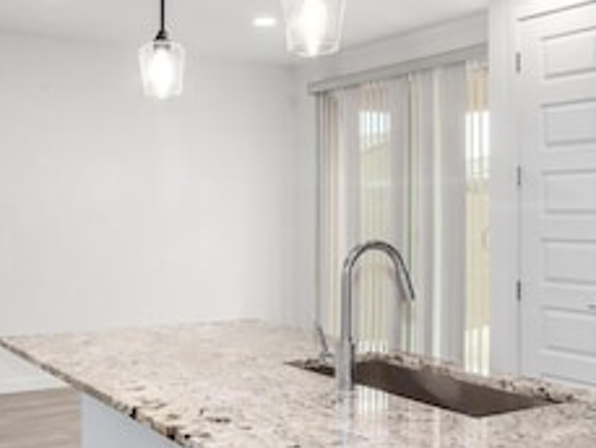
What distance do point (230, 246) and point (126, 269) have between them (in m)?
0.97

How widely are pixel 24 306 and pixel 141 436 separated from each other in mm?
3551

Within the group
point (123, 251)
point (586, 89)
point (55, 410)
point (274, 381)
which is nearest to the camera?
point (274, 381)

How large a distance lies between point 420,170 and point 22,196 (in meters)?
2.87

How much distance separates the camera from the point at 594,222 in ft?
13.1

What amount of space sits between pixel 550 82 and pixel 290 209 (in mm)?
3277

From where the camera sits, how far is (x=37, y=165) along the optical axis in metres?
5.81

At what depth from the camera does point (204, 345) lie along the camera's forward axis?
265 cm

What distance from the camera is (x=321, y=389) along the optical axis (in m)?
2.06

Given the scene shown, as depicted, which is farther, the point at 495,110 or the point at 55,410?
the point at 55,410

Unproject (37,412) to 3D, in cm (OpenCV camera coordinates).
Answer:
(-171, 123, 519)

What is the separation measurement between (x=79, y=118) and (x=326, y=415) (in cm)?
469

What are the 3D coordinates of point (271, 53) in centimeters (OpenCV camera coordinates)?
(-23, -138, 652)

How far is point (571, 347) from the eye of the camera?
13.5ft

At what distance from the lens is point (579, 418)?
5.96 ft

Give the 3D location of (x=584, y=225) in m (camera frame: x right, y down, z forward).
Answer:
(1.36, 0.00, 4.04)

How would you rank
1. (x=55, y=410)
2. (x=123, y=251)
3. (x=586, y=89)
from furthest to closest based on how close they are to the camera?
(x=123, y=251) → (x=55, y=410) → (x=586, y=89)

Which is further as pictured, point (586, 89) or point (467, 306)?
point (467, 306)

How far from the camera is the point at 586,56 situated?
13.2ft

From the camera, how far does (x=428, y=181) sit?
18.8ft

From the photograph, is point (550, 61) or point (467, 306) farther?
point (467, 306)

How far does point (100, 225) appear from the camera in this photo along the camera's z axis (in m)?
6.12

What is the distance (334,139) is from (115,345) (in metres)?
4.35
